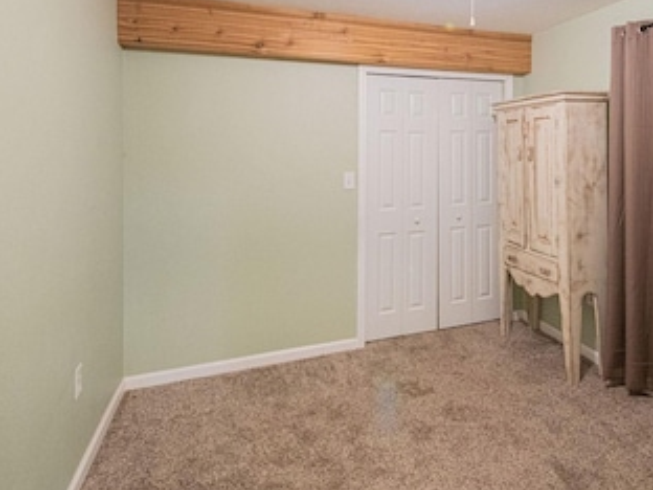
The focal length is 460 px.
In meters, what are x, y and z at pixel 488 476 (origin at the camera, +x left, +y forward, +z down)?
(-0.71, 2.02, 0.96)

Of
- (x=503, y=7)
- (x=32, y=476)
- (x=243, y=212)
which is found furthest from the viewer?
(x=243, y=212)

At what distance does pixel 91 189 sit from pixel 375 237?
176cm

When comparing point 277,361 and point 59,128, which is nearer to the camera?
point 59,128

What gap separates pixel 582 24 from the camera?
265cm

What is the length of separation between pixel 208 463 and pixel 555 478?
1.51 metres

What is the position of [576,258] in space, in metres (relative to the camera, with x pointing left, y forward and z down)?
(-1.49, 2.51, 0.08)

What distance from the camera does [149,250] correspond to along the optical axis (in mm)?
3139

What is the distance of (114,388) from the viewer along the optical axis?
300 centimetres

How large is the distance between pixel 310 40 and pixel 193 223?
1376 millimetres

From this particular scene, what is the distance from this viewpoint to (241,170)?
124 inches

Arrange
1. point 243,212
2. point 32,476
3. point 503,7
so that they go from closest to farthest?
point 32,476, point 503,7, point 243,212

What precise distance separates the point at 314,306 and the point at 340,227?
0.57m

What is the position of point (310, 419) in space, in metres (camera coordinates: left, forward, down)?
(0.03, 2.63, 0.87)

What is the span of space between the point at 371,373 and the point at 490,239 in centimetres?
143

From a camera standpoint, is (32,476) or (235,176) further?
(235,176)

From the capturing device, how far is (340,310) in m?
3.44

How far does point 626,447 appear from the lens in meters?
2.05

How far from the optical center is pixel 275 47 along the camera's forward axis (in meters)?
2.94

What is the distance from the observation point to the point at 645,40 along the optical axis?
6.81 feet

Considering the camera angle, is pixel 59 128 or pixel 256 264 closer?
pixel 59 128

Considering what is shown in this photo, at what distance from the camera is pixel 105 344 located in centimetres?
280

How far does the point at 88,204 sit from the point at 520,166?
240 cm
